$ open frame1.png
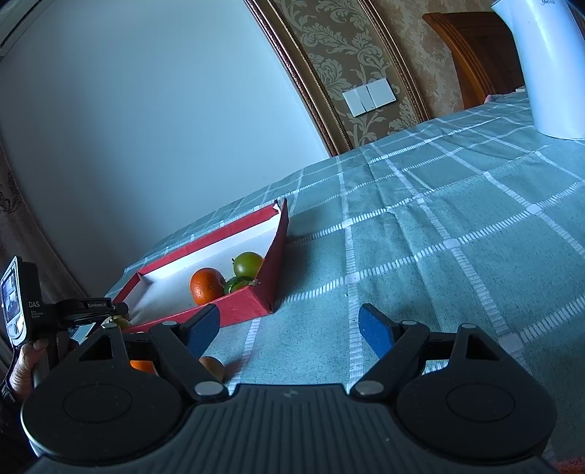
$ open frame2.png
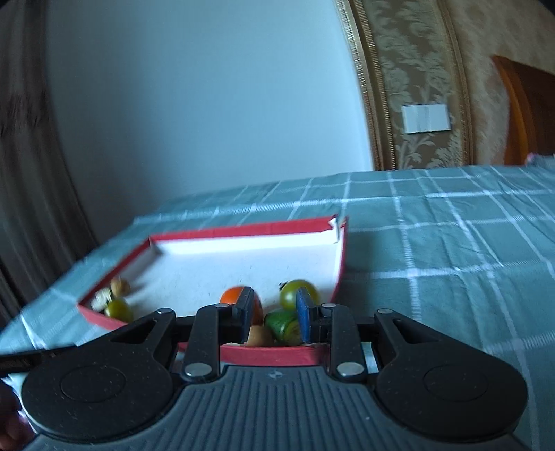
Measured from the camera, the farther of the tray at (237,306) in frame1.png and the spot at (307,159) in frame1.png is the spot at (307,159) in frame1.png.
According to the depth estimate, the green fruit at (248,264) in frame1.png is 11.0 inches from the camera.
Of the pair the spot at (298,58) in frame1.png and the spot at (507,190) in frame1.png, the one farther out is the spot at (298,58) in frame1.png.
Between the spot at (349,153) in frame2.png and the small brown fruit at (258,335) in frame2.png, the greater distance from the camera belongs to the spot at (349,153) in frame2.png.
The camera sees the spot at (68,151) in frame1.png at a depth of 31.5 inches.
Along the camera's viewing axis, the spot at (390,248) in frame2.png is 11.4 inches out.
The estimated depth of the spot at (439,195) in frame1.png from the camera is 10.5 inches.
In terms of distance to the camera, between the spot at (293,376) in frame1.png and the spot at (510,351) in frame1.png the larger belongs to the spot at (293,376) in frame1.png.
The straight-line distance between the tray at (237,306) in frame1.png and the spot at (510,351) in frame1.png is 8.2 inches.
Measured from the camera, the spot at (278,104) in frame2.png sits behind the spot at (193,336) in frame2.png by 27.8 inches.
